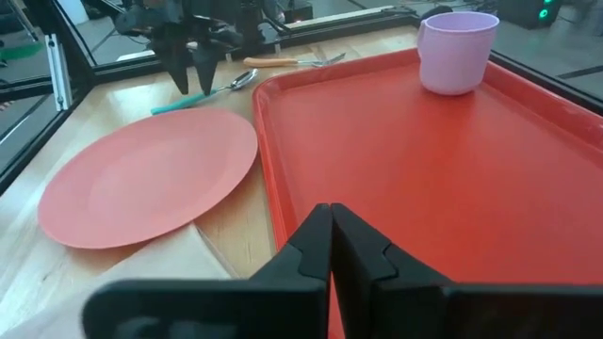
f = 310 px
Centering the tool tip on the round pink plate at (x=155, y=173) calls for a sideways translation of 187 millimetres left.
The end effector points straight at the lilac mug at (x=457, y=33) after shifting 180 millimetres right and 80 millimetres up.
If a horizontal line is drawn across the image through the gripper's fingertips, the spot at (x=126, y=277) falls below it.
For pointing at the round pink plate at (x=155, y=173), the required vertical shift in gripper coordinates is down.
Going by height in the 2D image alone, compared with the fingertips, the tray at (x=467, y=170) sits higher.
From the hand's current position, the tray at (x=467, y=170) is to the right.
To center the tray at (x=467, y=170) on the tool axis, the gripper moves 157 millimetres right and 54 millimetres down.
